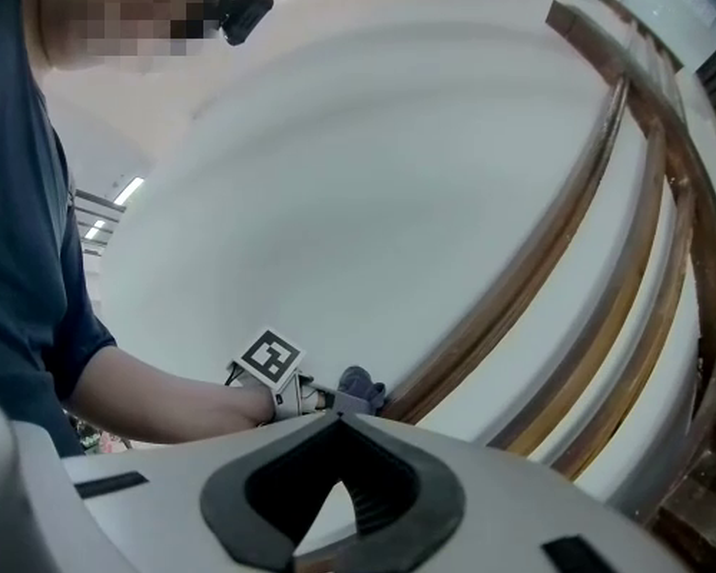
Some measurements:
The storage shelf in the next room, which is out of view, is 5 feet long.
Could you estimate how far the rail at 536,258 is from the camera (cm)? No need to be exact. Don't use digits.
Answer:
Twenty-seven centimetres.
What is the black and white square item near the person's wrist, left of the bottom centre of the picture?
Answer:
A printed square marker
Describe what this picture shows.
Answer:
A wide-angle view from a gripper shows a person in a dark blue top reaching out an arm beside brown wooden bars, with a pale wall behind.
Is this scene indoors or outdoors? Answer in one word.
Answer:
Indoors
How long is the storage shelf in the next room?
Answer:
5 feet
